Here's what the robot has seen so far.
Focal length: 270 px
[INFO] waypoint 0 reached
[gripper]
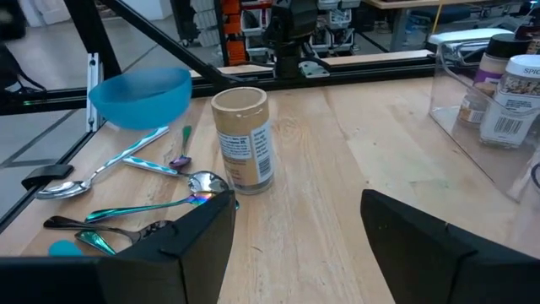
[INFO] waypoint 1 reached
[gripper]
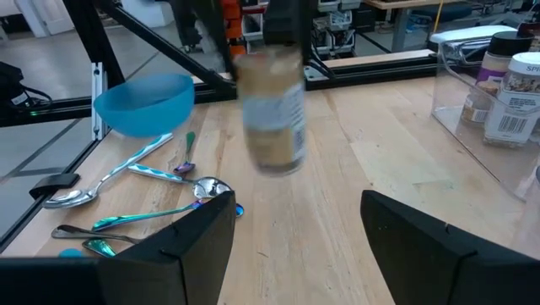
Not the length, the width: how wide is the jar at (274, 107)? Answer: 0.06m
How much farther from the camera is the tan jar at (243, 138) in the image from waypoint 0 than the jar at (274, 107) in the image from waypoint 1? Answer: 0.04m
